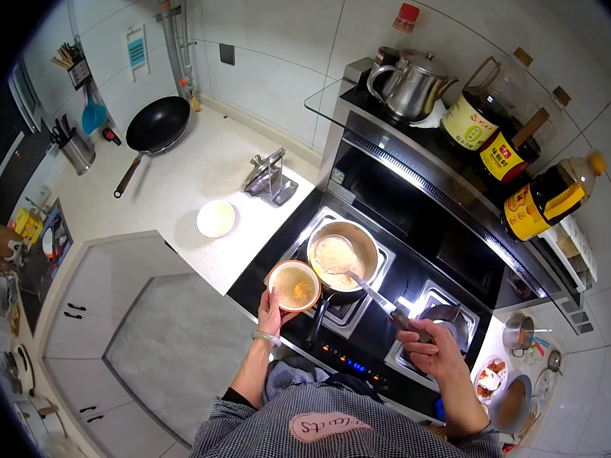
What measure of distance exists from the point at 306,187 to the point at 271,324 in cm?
51.8

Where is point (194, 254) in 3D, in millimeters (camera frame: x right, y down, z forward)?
(-363, 78, 706)

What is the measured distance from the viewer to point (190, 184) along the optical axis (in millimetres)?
812

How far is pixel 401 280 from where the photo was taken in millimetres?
739

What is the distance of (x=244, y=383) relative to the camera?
1.240 ft

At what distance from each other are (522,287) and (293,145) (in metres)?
1.147

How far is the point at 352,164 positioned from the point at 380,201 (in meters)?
0.189

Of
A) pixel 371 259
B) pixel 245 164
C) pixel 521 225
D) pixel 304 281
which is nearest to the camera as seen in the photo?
pixel 521 225

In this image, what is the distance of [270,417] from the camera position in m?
0.266

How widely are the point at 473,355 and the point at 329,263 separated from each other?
70.9 cm

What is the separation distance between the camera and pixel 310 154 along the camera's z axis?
861 millimetres

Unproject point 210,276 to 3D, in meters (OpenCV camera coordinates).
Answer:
(-0.300, 0.144, 0.682)

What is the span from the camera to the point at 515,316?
0.650 metres

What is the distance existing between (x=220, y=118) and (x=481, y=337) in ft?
4.858

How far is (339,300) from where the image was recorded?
69.7 centimetres

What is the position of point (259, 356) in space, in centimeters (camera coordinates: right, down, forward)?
(-9.9, 25.6, 42.0)

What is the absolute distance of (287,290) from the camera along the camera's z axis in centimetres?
55.0

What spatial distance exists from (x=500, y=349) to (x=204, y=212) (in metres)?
1.241

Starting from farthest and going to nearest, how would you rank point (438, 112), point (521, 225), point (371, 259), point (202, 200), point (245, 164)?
1. point (245, 164)
2. point (202, 200)
3. point (371, 259)
4. point (438, 112)
5. point (521, 225)

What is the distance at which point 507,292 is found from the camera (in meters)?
0.729

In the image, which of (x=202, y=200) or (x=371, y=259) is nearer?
(x=371, y=259)

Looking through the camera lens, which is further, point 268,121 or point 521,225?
point 268,121
